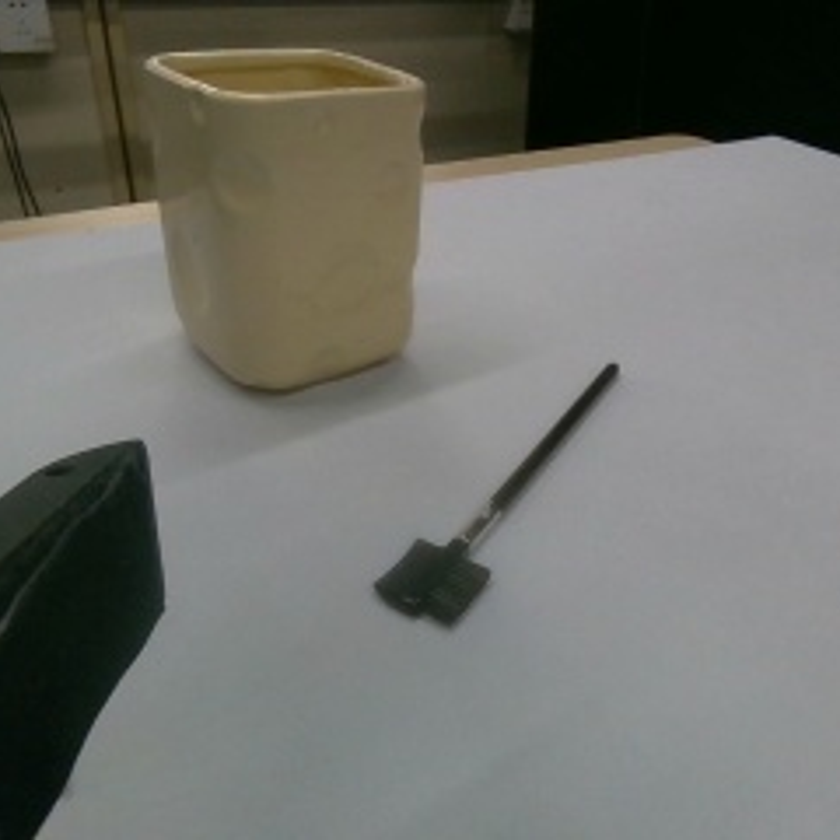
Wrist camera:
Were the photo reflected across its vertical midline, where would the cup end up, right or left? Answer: Right
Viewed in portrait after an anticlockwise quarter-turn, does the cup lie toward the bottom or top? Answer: Bottom
